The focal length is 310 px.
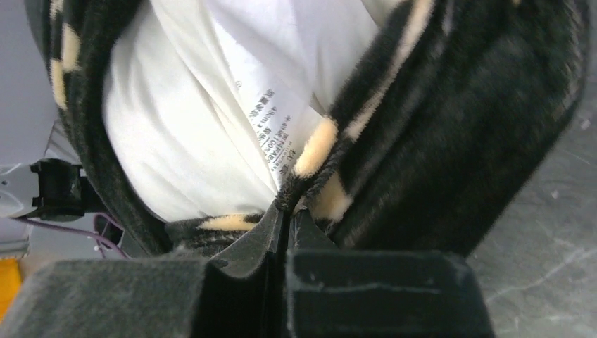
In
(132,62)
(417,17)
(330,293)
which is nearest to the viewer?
(330,293)

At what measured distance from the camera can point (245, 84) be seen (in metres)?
0.13

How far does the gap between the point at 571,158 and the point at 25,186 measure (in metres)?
0.63

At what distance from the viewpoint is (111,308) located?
0.03 metres

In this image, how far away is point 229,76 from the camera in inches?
5.50

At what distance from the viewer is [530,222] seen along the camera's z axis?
0.920 ft

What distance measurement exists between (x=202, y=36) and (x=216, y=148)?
5.4 centimetres

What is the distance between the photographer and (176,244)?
185mm

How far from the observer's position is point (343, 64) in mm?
141

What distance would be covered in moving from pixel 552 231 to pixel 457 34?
0.24 meters

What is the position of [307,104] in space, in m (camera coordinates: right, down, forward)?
(0.001, -0.028, 0.135)

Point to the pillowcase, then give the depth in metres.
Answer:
(457, 127), 0.138 metres

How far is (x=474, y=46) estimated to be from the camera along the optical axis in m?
0.14

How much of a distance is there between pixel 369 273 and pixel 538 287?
0.33 meters

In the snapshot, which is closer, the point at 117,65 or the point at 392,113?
the point at 392,113

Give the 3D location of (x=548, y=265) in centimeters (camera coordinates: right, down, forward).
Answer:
(22.0, 8.8, 27.2)

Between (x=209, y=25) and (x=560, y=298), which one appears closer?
(x=209, y=25)

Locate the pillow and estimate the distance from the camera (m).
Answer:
(183, 141), 0.155 m

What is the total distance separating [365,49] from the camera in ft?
0.47
